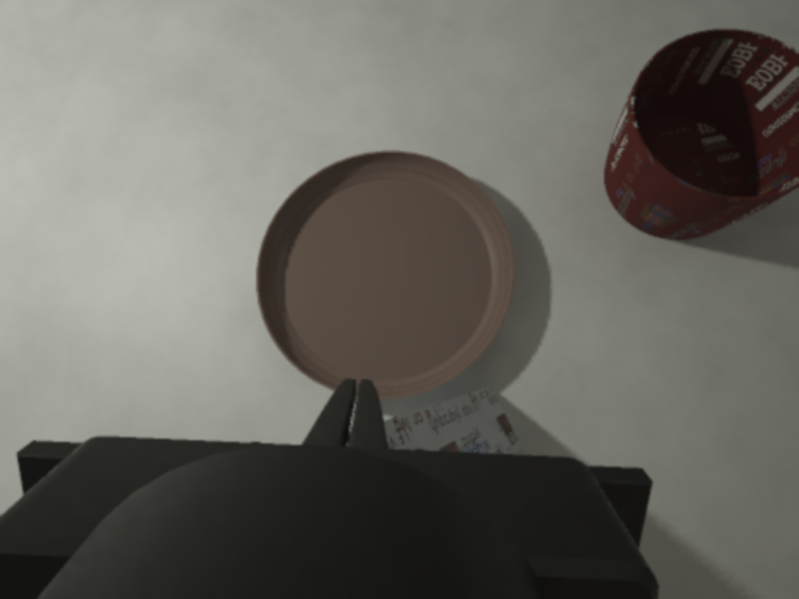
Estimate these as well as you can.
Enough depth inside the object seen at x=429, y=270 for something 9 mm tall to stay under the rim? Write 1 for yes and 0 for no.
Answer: 1
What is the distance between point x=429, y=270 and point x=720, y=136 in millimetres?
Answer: 213 mm.
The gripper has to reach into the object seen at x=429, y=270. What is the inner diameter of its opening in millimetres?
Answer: 161 mm.
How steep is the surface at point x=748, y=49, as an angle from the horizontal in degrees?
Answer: 88°.
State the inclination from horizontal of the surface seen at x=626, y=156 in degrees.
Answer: 86°.
